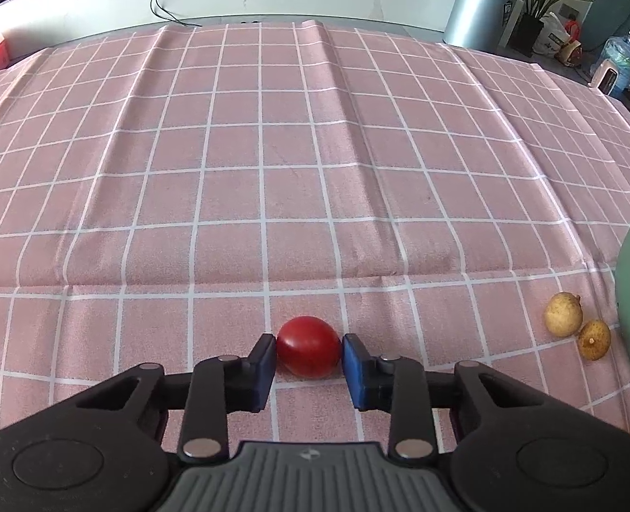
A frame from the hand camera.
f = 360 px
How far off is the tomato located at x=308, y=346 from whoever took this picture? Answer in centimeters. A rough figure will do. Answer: I'd say 15 cm.
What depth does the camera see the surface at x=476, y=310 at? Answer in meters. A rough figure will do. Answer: I'd say 0.19 m.
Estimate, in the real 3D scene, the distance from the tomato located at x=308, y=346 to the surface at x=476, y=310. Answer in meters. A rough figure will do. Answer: Best guess: 0.11 m.
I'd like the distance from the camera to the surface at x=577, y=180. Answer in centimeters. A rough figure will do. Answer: It's roughly 28 cm from the lens.
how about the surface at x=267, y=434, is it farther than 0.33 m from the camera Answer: No
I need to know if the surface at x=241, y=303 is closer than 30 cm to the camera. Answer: Yes
